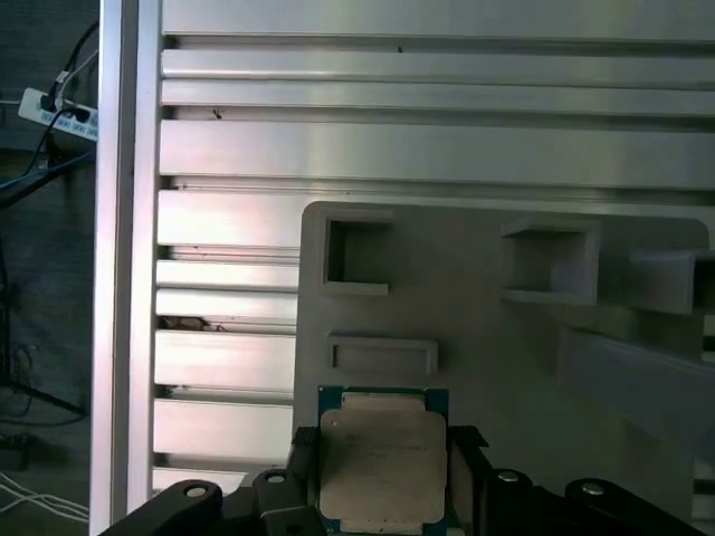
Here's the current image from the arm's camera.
### Which one is closer to the lens, the low rectangular block seen at (383, 354) or pixel (77, 56), in this image?
a: pixel (77, 56)
b: the low rectangular block seen at (383, 354)
b

### Please tell me the depth of the chip seen at (383, 465) as seen from the camera.
a: 9.2 cm
b: 38.9 cm
c: 14.9 cm
d: 24.0 cm
c

### the depth at pixel (411, 56)?
a: 11.4 cm
b: 24.3 cm
b

### Can you tell if pixel (199, 238) is more than 49 cm away from the camera?
a: No
b: Yes
a

### Could you estimate how far pixel (702, 97) is from the camera?
a: 11.2 cm
b: 23.6 cm
b

### What's the camera depth reading for pixel (589, 197)?
a: 37.1 cm
b: 24.0 cm
c: 57.1 cm
b

